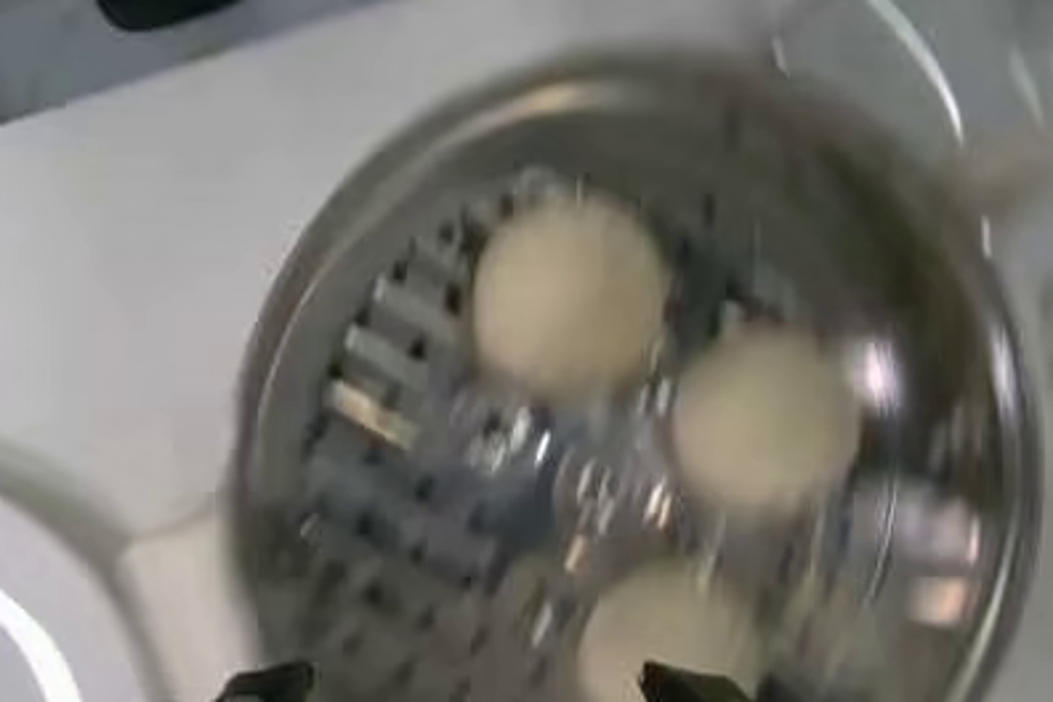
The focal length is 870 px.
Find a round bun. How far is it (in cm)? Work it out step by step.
Position in the image: (573, 277)
Edges: (571, 200), (571, 400)
Size in the image = 400 - 200 = 200 px
True size ≈ 8.0 cm
Distance = focal length · true size / size in the image = 870 · 8.0 / 200 = 34.8 cm
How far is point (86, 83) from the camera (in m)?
0.937
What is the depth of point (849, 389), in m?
0.341
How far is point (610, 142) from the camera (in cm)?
34.2
